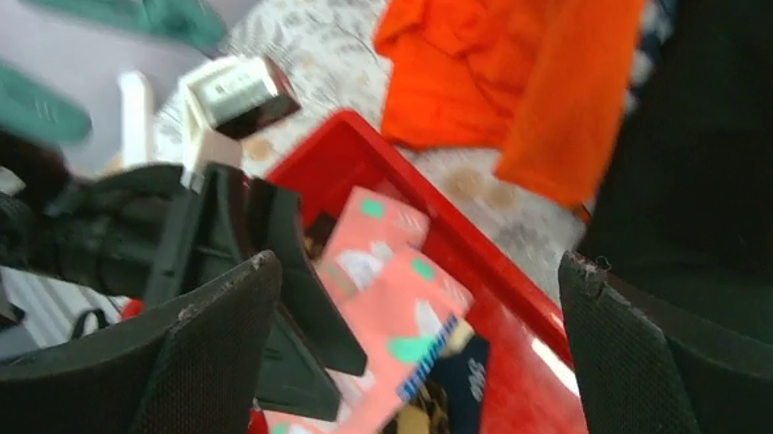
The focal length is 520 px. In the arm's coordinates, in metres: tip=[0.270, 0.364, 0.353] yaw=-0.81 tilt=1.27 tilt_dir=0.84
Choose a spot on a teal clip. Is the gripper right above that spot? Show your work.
Teal clip: pixel (36, 115)
Where the gripper would land: (513, 360)
Gap right in the picture ≈ -0.162 m
Gap up in the picture ≈ 0.072 m
Picture right, in the arm's axes = (cos(yaw), sin(yaw)) = (cos(-0.81), sin(-0.81)) = (0.689, -0.724)
Picture up, in the arm's axes = (-sin(yaw), cos(yaw)) = (0.724, 0.689)
Move = gap right * picture right + gap up * picture up = -0.162 * (0.689, -0.724) + 0.072 * (0.724, 0.689) = (-0.059, 0.167) m
New position = tip + move = (0.270, 0.364) + (-0.059, 0.167) = (0.211, 0.531) m
Length of the move = sqrt((-0.059)^2 + 0.167^2) = 0.177 m
Lined up (within 0.02 m)? 0.177 >= 0.02, so no
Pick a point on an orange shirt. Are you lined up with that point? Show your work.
Orange shirt: pixel (508, 33)
Where the gripper would land: (513, 360)
Gap right in the picture ≈ 0.020 m
Gap up in the picture ≈ 0.290 m
Picture right, in the arm's axes = (cos(yaw), sin(yaw)) = (cos(-0.81), sin(-0.81)) = (0.689, -0.724)
Picture up, in the arm's axes = (-sin(yaw), cos(yaw)) = (0.724, 0.689)
Move = gap right * picture right + gap up * picture up = 0.020 * (0.689, -0.724) + 0.290 * (0.724, 0.689) = (0.224, 0.185) m
New position = tip + move = (0.270, 0.364) + (0.224, 0.185) = (0.494, 0.549) m
Length of the move = sqrt(0.224^2 + 0.185^2) = 0.291 m
Lined up (within 0.02 m)? 0.291 >= 0.02, so no
